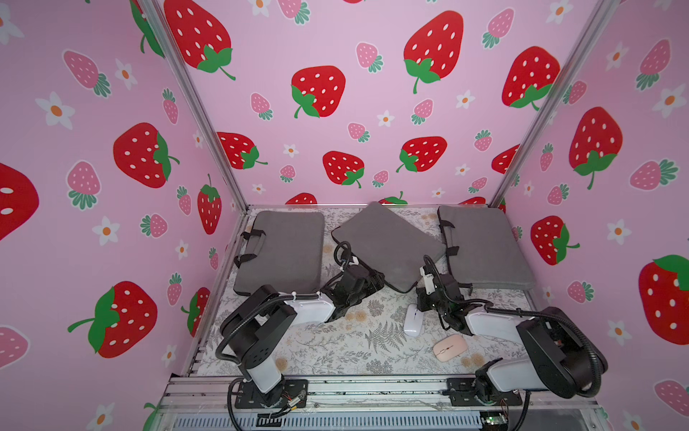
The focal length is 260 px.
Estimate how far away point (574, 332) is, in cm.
46.8
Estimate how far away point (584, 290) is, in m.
0.773
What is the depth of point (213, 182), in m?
1.008
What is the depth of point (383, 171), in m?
1.132
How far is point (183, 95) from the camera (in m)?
0.846
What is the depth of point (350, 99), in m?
0.903
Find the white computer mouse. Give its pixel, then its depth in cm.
(413, 329), 86.8 cm
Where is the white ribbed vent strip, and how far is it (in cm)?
(475, 422), 71.5 cm
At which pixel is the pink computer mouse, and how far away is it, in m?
(450, 347), 0.819 m
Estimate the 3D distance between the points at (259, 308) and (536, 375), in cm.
50.9
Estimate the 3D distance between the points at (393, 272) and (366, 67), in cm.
69.9
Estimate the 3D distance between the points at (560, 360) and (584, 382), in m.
0.044
